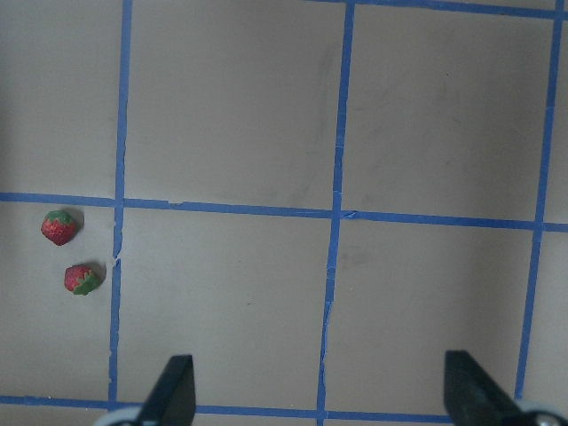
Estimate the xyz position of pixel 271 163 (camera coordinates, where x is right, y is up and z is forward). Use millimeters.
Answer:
(-15, 55, 448)

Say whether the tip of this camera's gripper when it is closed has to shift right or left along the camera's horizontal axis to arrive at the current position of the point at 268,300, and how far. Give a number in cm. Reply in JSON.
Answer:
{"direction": "left", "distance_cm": 3.1}

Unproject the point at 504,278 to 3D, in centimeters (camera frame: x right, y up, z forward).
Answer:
(24.9, -7.2, 46.6)

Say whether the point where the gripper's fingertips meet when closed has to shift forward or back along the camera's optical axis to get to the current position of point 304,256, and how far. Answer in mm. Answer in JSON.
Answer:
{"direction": "forward", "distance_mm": 297}

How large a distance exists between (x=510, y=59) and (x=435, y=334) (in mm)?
314

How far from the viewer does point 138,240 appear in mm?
450

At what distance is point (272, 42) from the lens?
1.438ft

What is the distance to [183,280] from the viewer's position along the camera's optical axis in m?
0.455

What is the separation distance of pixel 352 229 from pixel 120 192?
0.257m

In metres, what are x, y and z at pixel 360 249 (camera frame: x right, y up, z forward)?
(0.084, -0.039, 0.459)

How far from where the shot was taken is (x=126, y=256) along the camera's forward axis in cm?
45.2

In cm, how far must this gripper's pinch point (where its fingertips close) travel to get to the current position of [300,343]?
31.7

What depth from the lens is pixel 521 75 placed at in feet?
1.471

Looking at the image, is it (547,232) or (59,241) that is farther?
(547,232)

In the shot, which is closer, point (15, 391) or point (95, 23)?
point (95, 23)

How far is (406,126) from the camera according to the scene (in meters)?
0.450

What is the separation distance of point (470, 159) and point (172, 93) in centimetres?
33.2

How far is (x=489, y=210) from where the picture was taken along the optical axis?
0.459 metres

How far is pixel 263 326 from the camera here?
46.2cm

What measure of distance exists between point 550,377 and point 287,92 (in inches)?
17.52

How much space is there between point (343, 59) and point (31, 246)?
39.4cm

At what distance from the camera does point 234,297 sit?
0.459 metres

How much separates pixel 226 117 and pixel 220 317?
22.0cm

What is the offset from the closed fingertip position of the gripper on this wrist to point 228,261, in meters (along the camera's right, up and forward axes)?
(-0.075, 0.006, 0.295)
